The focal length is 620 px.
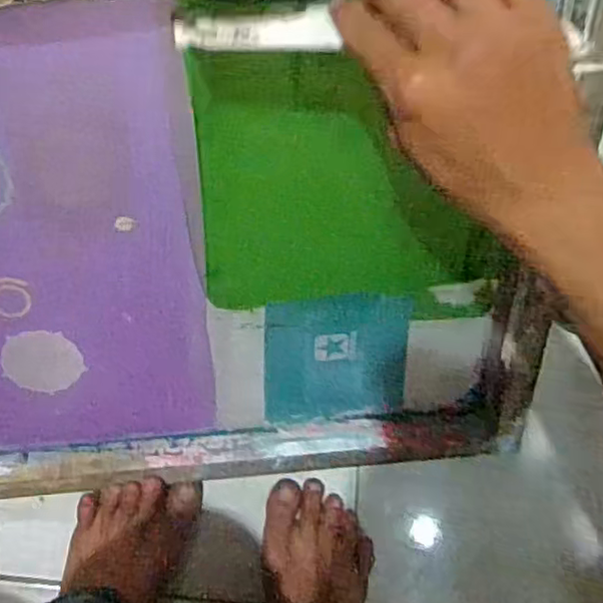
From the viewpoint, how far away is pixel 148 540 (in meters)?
0.56

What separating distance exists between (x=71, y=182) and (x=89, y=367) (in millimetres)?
175

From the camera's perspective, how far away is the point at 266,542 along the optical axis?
589 millimetres

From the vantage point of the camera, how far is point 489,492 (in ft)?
2.18

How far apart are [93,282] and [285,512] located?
28.0 cm

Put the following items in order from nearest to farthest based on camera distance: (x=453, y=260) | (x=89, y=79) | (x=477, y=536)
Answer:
(x=89, y=79) < (x=453, y=260) < (x=477, y=536)

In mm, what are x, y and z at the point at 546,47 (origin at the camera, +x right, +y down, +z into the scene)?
(106, -115, 296)

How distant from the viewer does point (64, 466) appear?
55.0cm

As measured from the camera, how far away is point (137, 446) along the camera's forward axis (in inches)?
22.49

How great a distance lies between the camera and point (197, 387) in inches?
21.91

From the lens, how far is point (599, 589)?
2.119ft

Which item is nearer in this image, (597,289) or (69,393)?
(597,289)

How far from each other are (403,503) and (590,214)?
0.45 meters

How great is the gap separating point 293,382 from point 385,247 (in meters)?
0.15

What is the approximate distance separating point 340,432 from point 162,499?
17.3 cm

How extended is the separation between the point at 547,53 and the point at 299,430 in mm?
393

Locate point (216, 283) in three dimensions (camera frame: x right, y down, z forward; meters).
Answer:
(-0.069, -0.015, 0.485)

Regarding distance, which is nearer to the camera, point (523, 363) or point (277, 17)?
point (277, 17)

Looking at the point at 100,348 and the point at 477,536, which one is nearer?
the point at 100,348

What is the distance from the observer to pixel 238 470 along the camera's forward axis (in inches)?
22.40

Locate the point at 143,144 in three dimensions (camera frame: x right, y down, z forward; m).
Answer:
(-0.112, -0.111, 0.416)

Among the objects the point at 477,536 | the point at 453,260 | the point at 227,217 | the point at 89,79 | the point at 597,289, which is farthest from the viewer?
the point at 477,536

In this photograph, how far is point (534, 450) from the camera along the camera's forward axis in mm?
652
